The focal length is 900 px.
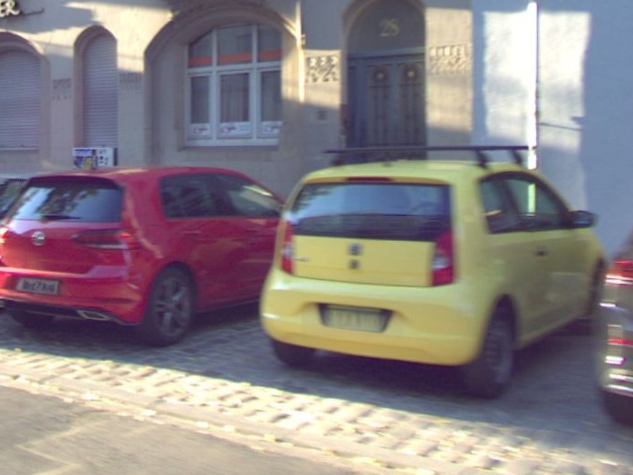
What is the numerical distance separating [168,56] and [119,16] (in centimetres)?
123

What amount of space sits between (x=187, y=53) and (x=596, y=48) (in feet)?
21.4

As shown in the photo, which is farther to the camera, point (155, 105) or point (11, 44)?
point (11, 44)

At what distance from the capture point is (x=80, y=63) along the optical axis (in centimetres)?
1582

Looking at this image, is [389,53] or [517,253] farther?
[389,53]

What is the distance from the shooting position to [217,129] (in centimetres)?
1476

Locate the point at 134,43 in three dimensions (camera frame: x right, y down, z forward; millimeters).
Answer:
(-3069, -3189, 14933)

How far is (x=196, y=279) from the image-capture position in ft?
24.7

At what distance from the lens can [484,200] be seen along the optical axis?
19.4 feet

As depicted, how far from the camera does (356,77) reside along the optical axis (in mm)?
13086

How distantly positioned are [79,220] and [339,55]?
6.87 metres

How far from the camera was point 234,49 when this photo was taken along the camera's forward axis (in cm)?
1486

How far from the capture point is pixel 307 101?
13.3 meters

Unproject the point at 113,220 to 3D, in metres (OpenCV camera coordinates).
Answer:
(-1.59, -0.12, 6.98)

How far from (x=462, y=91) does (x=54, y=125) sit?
25.2ft

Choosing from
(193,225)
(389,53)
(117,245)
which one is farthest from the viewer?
(389,53)

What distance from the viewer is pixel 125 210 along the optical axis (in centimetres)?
707

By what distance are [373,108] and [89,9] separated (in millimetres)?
5734

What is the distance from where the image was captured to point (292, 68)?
13.6 m

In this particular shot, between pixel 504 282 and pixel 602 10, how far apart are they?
6.48 meters

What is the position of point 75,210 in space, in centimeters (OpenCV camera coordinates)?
(-191, -19, 703)

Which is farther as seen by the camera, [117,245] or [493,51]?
[493,51]

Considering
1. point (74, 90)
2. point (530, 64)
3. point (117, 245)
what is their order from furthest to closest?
1. point (74, 90)
2. point (530, 64)
3. point (117, 245)
